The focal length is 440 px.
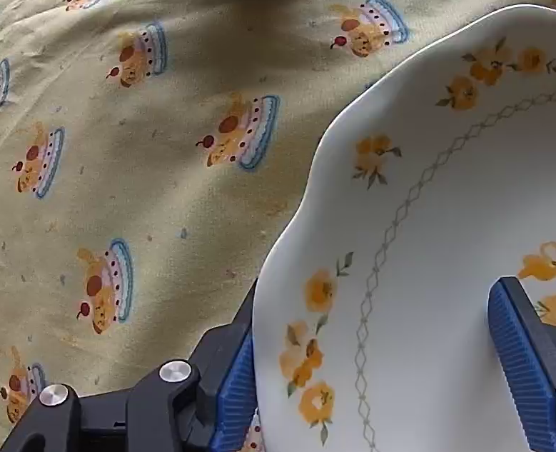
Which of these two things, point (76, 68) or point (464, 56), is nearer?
point (464, 56)

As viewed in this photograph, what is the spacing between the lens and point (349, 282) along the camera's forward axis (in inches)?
4.28

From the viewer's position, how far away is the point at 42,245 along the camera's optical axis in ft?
0.633

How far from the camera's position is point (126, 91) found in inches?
8.03

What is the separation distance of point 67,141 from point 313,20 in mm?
137

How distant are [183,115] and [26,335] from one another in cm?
13.1

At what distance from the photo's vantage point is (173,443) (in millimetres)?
68

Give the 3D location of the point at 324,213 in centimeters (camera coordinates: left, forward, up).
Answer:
(-1.1, 10.4, 0.3)

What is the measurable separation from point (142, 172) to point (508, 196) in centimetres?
14.9

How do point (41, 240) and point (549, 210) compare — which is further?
point (41, 240)

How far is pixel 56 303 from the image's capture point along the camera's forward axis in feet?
0.602

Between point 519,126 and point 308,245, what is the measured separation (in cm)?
7.6

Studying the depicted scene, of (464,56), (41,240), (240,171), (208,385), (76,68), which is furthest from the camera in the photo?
(76,68)

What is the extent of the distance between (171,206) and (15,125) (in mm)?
125

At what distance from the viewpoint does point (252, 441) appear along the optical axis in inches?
5.98

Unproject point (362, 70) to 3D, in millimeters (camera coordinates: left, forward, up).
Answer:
(-34, 175, 66)

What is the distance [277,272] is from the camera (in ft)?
0.328

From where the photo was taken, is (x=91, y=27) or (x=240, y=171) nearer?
(x=240, y=171)

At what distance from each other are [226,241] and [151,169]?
0.050m

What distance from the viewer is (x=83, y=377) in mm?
171

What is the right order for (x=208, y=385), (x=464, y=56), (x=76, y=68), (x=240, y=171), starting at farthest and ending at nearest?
(x=76, y=68)
(x=240, y=171)
(x=464, y=56)
(x=208, y=385)

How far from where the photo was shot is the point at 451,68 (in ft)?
0.354

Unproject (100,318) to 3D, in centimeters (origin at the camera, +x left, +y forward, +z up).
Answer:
(7.7, 17.6, -4.0)
